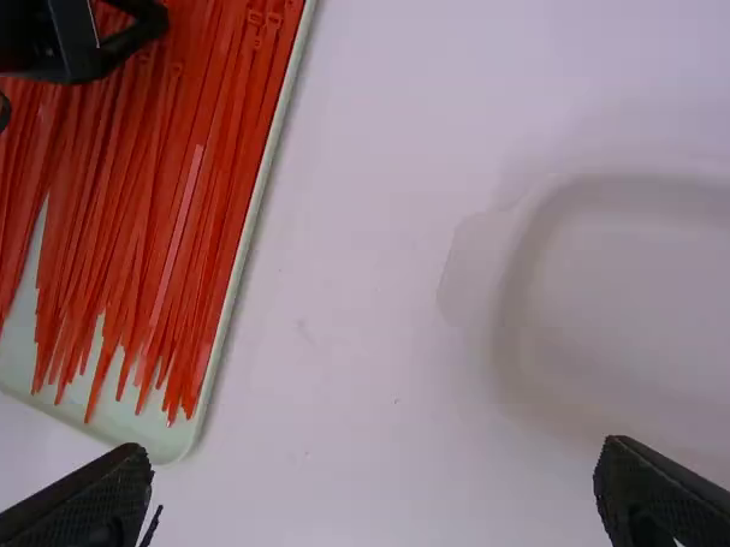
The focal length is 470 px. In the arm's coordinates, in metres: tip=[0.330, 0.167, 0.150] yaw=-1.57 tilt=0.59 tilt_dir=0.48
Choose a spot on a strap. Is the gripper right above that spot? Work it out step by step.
Strap: at (0, 129)
Where the gripper would land: (471, 374)
Error right in the image: about -0.361 m
Error up in the image: about 0.185 m
Image right, in the arm's axes = (cos(yaw), sin(yaw)) = (cos(-1.57), sin(-1.57)) = (0.001, -1.000)
Image up, in the arm's axes = (-sin(yaw), cos(yaw)) = (1.000, 0.001)
Move = error right * image right + error up * image up = -0.361 * (0.001, -1.000) + 0.185 * (1.000, 0.001) = (0.185, 0.361) m
New position = tip + move = (0.330, 0.167) + (0.185, 0.361) = (0.515, 0.528) m
Distance to move = sqrt(0.185^2 + 0.361^2) = 0.406 m
Lined up (within 0.02 m)? 0.406 >= 0.02, so no
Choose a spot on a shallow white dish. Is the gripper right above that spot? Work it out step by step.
Shallow white dish: at (114, 423)
Where the gripper would land: (471, 374)
Error right in the image: about -0.257 m
Error up in the image: about -0.043 m
Image right, in the arm's axes = (cos(yaw), sin(yaw)) = (cos(-1.57), sin(-1.57)) = (0.001, -1.000)
Image up, in the arm's axes = (-sin(yaw), cos(yaw)) = (1.000, 0.001)
Move = error right * image right + error up * image up = -0.257 * (0.001, -1.000) + (-0.043) * (1.000, 0.001) = (-0.043, 0.257) m
New position = tip + move = (0.330, 0.167) + (-0.043, 0.257) = (0.287, 0.424) m
Distance to move = sqrt((-0.043)^2 + 0.257^2) = 0.261 m
Lined up (within 0.02 m)? 0.261 >= 0.02, so no
